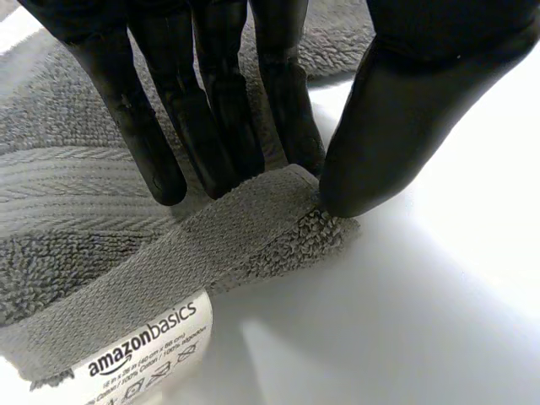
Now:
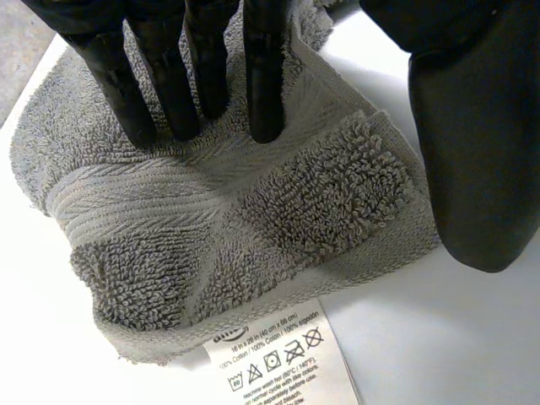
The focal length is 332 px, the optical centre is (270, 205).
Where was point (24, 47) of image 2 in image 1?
out of view
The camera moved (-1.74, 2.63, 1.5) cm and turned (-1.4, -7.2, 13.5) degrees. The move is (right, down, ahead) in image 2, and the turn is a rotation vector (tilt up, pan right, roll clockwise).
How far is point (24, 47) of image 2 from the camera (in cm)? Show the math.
Match in image 1: out of view, so can't triangulate
Depth ≈ 60.9 cm
